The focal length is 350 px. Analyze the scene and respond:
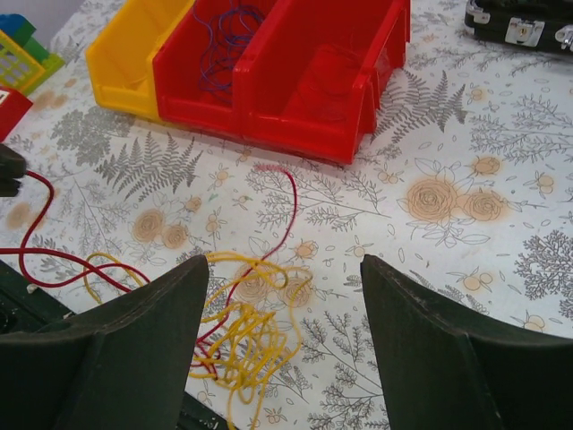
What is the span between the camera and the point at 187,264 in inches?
4.99

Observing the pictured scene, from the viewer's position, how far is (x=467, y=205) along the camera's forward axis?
0.292 metres

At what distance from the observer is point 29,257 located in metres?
0.418

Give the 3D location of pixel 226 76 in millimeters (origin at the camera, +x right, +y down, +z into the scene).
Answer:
(-76, -179, 441)

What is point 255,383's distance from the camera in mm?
280

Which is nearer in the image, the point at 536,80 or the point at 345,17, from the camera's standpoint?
the point at 536,80

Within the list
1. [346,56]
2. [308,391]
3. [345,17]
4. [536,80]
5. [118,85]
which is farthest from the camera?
[118,85]

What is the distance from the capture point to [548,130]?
299 millimetres

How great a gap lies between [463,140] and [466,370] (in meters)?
0.303

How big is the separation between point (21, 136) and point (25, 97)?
0.301 ft

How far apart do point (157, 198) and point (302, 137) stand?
18.4 centimetres

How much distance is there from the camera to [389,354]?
0.109 metres

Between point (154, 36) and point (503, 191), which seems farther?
point (154, 36)

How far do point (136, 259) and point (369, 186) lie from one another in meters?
0.249

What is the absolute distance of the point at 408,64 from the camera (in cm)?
37.5

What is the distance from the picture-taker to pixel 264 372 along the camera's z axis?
28.2 cm

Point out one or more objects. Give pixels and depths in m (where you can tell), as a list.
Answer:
- cables [246, 331]
- counter [448, 206]: 0.296 m

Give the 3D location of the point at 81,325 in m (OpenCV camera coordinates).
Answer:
(-0.044, 0.023, 0.075)
